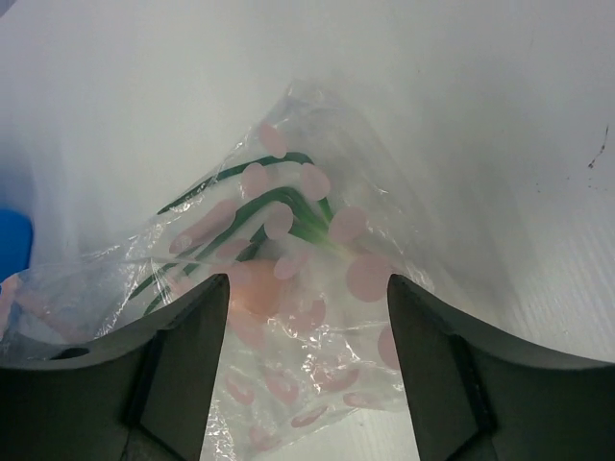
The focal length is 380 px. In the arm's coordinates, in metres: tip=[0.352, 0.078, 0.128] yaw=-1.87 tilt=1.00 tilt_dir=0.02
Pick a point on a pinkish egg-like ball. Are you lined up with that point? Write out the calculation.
Pinkish egg-like ball: pixel (255, 288)
Spot straight below the gripper: (384, 271)
Gap right in the picture ≈ -0.095 m
Gap up in the picture ≈ -0.012 m
Picture right, in the arm's axes = (cos(yaw), sin(yaw)) = (cos(-1.87), sin(-1.87)) = (-0.295, -0.956)
Picture up, in the arm's axes = (-sin(yaw), cos(yaw)) = (0.956, -0.295)
Move = gap right · picture right + gap up · picture up = -0.095 · (-0.295, -0.956) + (-0.012) · (0.956, -0.295) = (0.017, 0.094) m
New position = tip + move = (0.352, 0.078) + (0.017, 0.094) = (0.369, 0.172) m
Length of the move = √(0.017² + 0.094²) = 0.096 m
Lined up (within 0.02 m)? 0.096 ≥ 0.02, so no
